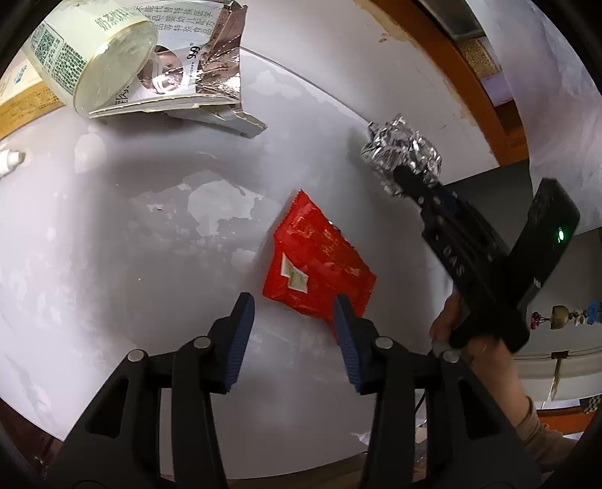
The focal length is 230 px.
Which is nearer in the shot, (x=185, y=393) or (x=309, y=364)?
(x=185, y=393)

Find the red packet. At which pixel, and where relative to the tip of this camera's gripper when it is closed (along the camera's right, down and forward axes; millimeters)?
[316, 263], offset (13, -18, 20)

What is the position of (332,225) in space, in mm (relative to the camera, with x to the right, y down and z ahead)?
(26, -9, 168)

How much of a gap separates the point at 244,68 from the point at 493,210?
402mm

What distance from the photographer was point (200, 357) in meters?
0.069

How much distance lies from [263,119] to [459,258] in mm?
176

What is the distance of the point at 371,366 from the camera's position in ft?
0.231

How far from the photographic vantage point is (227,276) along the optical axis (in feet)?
0.457

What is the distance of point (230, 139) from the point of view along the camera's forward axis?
0.152 m

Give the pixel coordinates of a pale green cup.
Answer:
(98, 63)

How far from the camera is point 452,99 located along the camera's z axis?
18.6cm

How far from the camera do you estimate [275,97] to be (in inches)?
7.08

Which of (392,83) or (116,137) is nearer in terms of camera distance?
(116,137)

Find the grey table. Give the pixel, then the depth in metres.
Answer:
(131, 245), 0.111 metres

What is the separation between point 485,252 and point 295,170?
0.153 metres

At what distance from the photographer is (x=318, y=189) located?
187mm

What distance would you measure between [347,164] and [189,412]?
21.8 centimetres

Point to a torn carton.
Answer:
[196,63]

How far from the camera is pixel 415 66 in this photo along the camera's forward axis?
0.544 feet

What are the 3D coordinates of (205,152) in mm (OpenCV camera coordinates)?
(-62, -58, 142)

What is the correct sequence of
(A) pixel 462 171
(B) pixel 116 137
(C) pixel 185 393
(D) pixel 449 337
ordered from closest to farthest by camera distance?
(C) pixel 185 393 < (B) pixel 116 137 < (D) pixel 449 337 < (A) pixel 462 171
